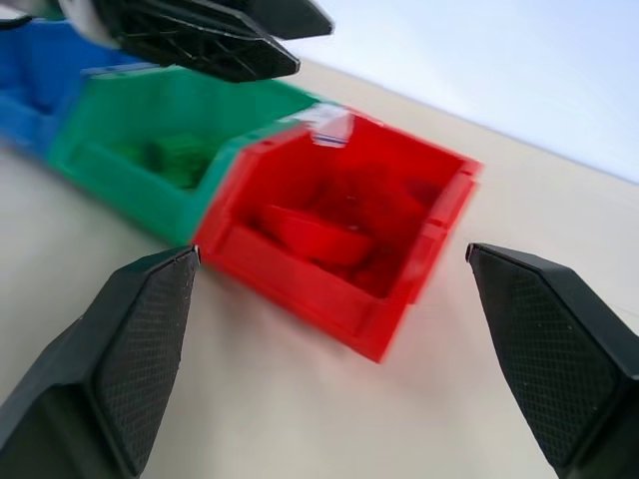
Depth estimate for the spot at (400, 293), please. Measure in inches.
7.5 in
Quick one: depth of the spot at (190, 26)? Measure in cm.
15.4 cm
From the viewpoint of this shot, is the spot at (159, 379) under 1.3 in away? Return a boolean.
false
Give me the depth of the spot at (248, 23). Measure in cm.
15.0 cm
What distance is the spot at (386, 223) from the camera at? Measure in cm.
26.3 cm
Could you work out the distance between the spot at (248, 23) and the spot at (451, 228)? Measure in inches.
5.6 in
